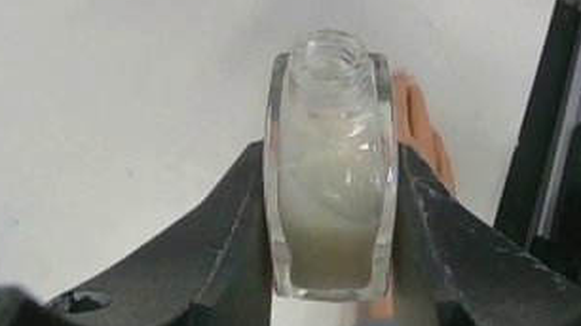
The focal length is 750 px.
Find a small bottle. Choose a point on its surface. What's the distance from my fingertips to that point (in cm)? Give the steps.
Where the fingertips would meet: at (333, 157), depth ≈ 14.9 cm
Small bottle: at (331, 137), depth ≈ 11.6 cm
Ahead = object depth − fingertip depth = 11.6 − 14.9 = -3.3 cm
Right of the fingertips ≈ 0.0 cm
Down from the fingertips ≈ -0.7 cm
Total distance = √(ahead² + right² + down²) = √((-3.3)² + 0.0² + (-0.7)²) = 3.4 cm
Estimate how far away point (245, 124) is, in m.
0.56
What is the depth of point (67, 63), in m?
0.53
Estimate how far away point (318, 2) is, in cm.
65.2
